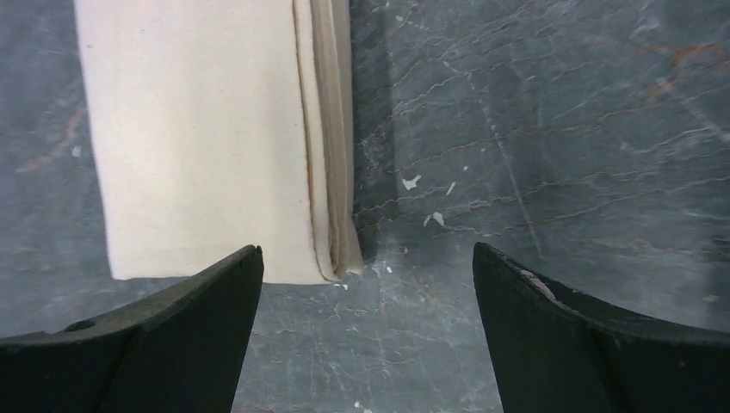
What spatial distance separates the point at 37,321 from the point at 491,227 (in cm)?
45.0

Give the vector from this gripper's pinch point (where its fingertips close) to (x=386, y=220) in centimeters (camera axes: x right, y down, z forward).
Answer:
(1.1, -1.1, 6.6)

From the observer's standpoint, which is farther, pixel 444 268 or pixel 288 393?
pixel 288 393

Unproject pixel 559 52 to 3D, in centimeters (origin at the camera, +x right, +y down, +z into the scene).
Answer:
(9.0, -7.4, 17.6)

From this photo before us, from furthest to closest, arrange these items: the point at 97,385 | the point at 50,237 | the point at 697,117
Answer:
the point at 50,237 → the point at 697,117 → the point at 97,385

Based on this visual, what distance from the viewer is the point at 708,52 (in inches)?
6.07

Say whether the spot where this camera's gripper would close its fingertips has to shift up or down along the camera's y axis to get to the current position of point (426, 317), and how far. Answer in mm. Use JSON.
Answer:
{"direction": "down", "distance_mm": 43}

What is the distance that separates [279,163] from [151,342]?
0.386 feet

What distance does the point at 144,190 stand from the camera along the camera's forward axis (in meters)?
0.225

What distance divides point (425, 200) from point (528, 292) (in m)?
0.113

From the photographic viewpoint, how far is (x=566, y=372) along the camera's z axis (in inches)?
3.07

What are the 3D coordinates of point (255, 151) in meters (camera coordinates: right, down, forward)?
(-0.059, -0.028, 0.189)

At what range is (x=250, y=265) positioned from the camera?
0.437 ft

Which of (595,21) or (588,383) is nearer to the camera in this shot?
(588,383)

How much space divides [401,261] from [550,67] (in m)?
0.125

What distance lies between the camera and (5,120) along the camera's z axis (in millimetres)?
374

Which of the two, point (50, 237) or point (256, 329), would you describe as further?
point (50, 237)

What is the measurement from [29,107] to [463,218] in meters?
0.424

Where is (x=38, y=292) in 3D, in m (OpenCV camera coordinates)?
(-0.332, 0.084, 0.368)

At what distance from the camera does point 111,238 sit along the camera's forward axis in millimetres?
241

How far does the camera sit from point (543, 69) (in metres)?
0.179

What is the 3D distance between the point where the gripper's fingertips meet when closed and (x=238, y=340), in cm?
5.6

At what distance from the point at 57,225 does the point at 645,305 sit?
1.511 feet

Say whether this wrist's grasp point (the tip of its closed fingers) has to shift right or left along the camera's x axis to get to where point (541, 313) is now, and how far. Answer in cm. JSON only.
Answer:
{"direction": "right", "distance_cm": 4.3}

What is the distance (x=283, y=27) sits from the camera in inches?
6.74

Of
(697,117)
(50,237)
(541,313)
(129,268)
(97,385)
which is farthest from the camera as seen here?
(50,237)

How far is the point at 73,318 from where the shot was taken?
34.7 cm
